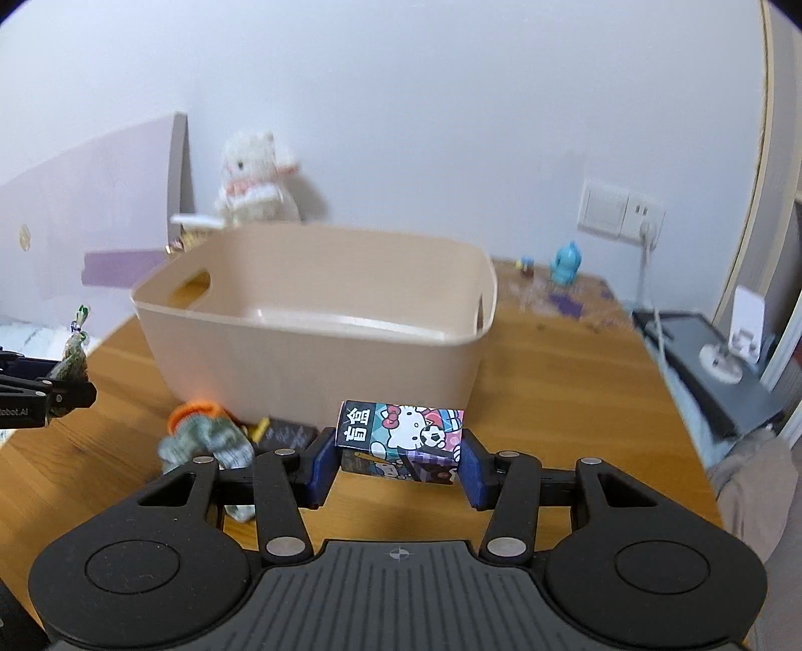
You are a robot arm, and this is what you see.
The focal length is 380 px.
Prompt: If this photo were rotated 90 degrees counterclockwise, would the blue figurine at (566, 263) end up nearer the bottom or top?
Response: top

Prompt: If a slot were just wide enough for the beige plastic bin at (310, 292) to pass through, could the small colourful printed box at (396, 441) pass through it too?
Response: yes

Prompt: In a smallest-to-largest lineup, would putting the beige plastic bin at (310, 292) after the small colourful printed box at (396, 441) be a mistake?
Response: no

